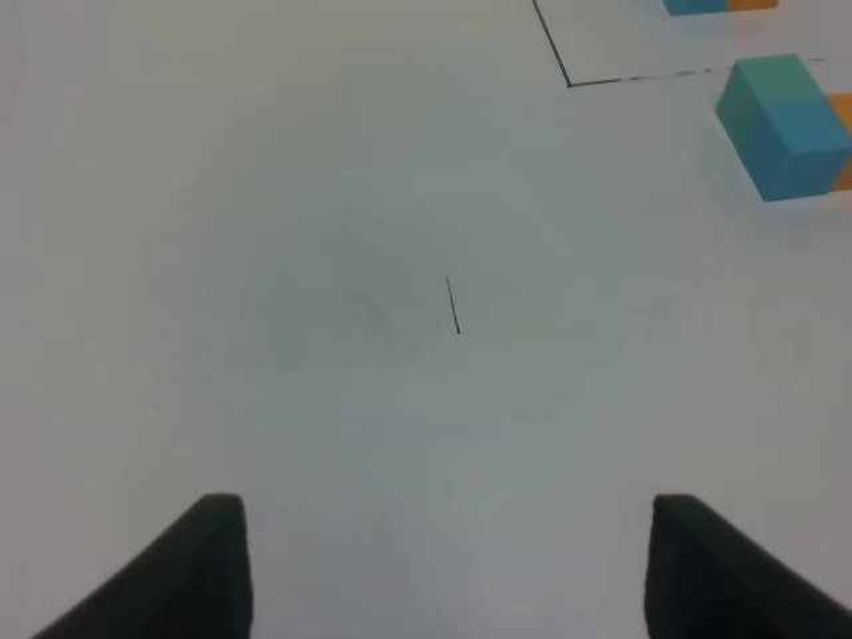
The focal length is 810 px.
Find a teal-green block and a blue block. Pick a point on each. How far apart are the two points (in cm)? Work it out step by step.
Teal-green block: pixel (779, 80), depth: about 44.5 cm
Blue block: pixel (806, 140), depth: about 42.0 cm
Offset across the image: about 3.8 cm
Depth offset = 44.5 - 42.0 = 2.5 cm
Straight-line distance = sqrt(offset across the image^2 + depth offset^2) = sqrt(3.8^2 + 2.5^2) = 4.5 cm
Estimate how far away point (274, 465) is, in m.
0.357
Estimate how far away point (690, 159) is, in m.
0.461
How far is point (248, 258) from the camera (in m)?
0.418
